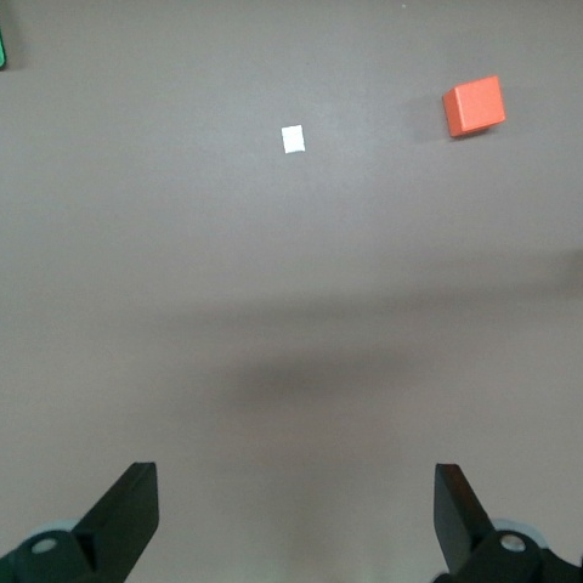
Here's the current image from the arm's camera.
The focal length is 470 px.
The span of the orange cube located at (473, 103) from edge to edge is 6 cm.
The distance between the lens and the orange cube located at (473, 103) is 51 cm.
